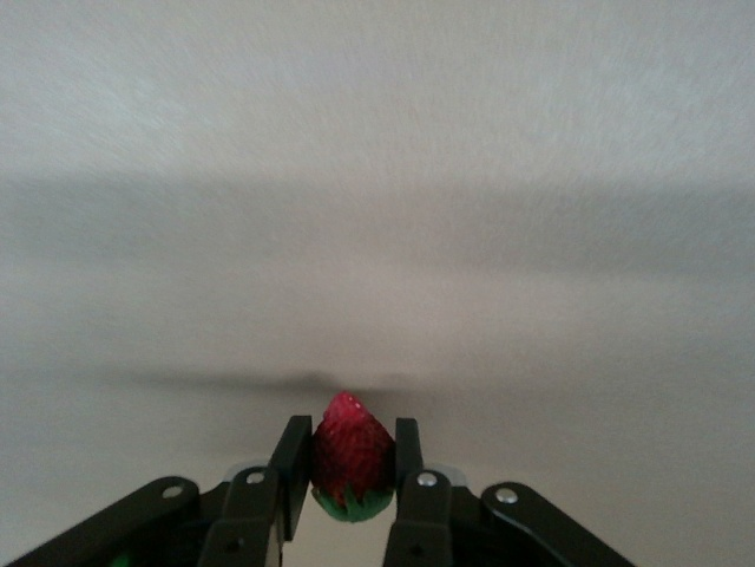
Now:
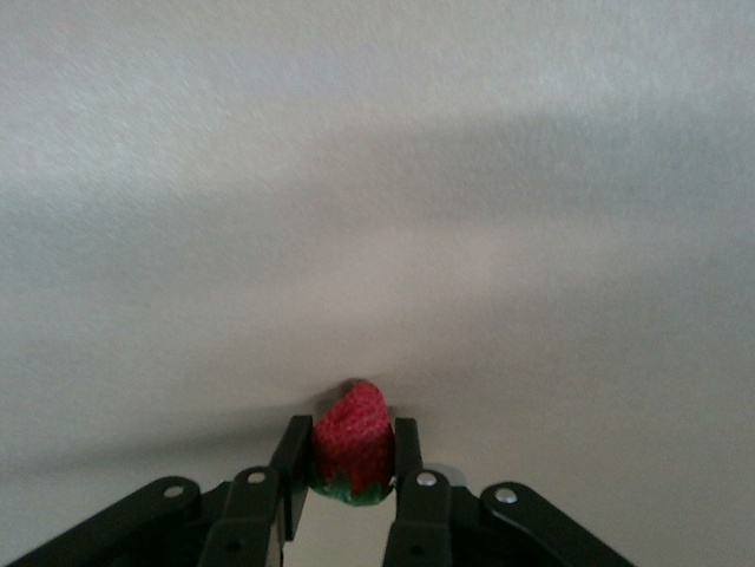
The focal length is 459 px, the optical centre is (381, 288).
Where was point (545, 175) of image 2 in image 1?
[448, 104]
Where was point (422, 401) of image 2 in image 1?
[313, 314]
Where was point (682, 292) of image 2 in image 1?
[575, 243]
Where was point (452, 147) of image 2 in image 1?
[360, 63]
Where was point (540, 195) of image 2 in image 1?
[442, 123]
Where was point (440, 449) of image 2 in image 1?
[326, 367]
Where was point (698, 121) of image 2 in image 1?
[601, 71]
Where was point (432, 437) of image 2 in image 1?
[319, 353]
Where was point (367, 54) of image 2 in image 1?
out of view
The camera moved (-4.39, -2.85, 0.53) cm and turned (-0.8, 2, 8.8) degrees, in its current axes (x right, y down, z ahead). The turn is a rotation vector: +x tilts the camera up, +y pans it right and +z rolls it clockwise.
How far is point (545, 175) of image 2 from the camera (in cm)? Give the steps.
In image 1: (448, 104)
Lens distortion: small
Without the rotation = (448, 104) rotated by (0.8, -2, -8.8) degrees = (403, 90)
Parallax in x = 403 - 545 = -142 px
Pixels from centre = 403 - 381 = 22 px
Depth = (focal length * move right - pixels from centre * move ahead) / parallax = (459 * (-4.39) - 22 * 0.53) / (-142) = (-2015.01 - 11.66) / (-142) = -2026.67 / (-142) = 14.3 cm
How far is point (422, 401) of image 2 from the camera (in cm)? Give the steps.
In image 1: (313, 314)
Lens distortion: small
Without the rotation = (313, 314) rotated by (0.8, -2, -8.8) degrees = (301, 319)
Parallax in x = 301 - 422 = -121 px
Pixels from centre = 301 - 381 = -80 px
Depth = (focal length * move right - pixels from centre * move ahead) / parallax = (459 * (-4.39) - (-80) * 0.53) / (-121) = (-2015.01 - (-42.4)) / (-121) = -1972.61 / (-121) = 16.3 cm
